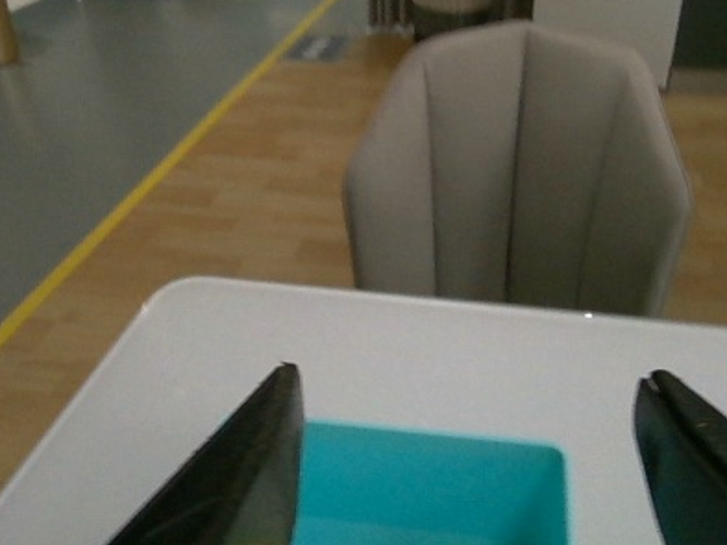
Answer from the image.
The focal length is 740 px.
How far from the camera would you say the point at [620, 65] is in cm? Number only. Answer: 81.3
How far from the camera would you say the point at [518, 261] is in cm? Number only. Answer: 92.5
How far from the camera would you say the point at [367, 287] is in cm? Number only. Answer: 92.5
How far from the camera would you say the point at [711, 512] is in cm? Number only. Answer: 7.9
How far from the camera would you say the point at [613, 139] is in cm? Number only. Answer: 82.7
